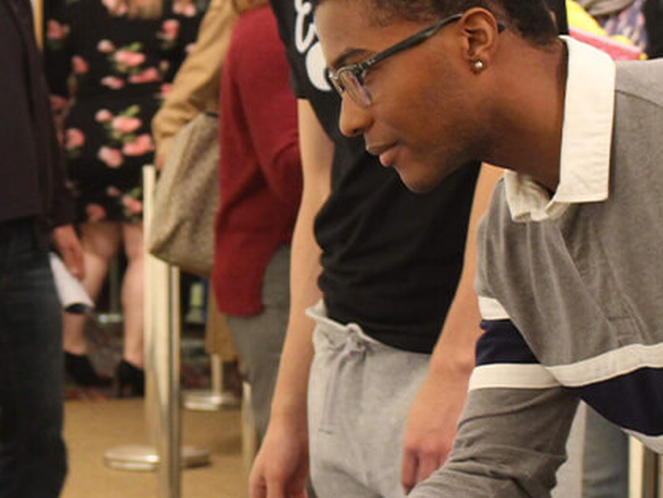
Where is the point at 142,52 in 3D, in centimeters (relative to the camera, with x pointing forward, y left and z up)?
(563, 63, 65)

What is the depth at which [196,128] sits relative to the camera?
3.98 metres

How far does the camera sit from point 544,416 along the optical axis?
1772mm

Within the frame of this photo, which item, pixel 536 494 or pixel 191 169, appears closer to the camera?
pixel 536 494

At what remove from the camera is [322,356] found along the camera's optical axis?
2.35m

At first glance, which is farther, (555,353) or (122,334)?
(122,334)

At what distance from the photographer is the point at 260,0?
311 cm

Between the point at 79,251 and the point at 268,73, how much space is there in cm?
131

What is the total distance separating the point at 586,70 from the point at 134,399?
6.17 metres

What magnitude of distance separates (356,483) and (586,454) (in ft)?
3.58

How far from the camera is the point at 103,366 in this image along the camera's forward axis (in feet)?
15.3

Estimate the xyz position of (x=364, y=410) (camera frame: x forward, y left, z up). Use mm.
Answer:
(2253, -44, -215)

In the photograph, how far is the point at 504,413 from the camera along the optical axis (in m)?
1.77

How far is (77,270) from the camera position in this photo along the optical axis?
432 centimetres

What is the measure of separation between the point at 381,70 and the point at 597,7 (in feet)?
5.84

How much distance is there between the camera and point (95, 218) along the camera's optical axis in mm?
6102

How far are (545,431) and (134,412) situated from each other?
5533mm

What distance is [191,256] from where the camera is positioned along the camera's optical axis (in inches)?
159

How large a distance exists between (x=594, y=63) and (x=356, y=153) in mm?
752

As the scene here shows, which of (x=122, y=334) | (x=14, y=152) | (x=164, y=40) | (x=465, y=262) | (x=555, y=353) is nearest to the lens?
(x=555, y=353)

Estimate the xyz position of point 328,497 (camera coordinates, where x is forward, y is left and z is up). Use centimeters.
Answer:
(233, 0, -34)

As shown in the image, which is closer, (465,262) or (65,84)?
(465,262)

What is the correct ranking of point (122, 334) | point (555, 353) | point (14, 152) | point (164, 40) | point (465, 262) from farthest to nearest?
point (122, 334), point (164, 40), point (14, 152), point (465, 262), point (555, 353)
